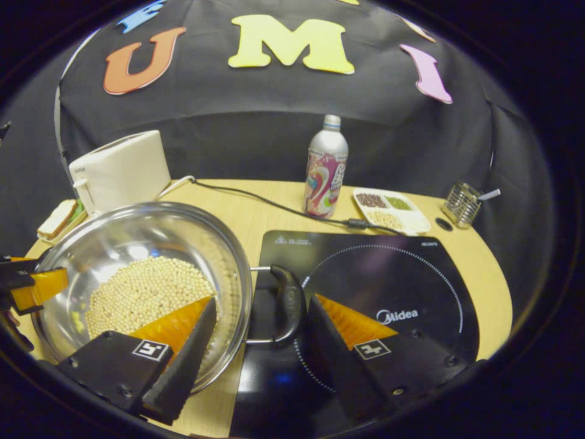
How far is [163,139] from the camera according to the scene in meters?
0.461

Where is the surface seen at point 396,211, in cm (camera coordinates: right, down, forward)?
(22.3, -1.9, 37.6)

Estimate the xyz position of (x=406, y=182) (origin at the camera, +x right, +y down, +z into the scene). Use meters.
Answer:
(0.410, -0.147, 0.600)

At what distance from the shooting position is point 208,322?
105 mm

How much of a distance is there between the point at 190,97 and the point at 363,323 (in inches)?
24.90

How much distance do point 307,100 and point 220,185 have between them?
14.31 inches

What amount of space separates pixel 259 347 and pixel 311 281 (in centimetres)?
8.8

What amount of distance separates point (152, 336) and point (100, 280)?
19.4cm

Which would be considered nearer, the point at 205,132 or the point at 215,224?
the point at 215,224

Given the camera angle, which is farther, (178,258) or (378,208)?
(378,208)

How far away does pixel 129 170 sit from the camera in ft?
0.826

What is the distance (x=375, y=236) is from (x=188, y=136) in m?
0.560

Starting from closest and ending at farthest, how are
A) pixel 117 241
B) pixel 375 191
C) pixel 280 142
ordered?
pixel 117 241 → pixel 375 191 → pixel 280 142

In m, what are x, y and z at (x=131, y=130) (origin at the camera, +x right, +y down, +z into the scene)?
(-0.502, -0.342, 0.409)

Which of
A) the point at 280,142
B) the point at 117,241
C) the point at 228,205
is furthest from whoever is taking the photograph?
the point at 280,142

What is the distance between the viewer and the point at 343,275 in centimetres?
19.6

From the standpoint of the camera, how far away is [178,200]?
0.370 metres

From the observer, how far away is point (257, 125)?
49.1cm

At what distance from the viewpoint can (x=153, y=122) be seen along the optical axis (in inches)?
16.19

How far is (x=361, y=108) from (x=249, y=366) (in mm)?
656

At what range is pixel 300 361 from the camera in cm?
11.5

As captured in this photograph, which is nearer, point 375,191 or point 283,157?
point 375,191

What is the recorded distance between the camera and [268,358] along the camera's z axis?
0.382 ft
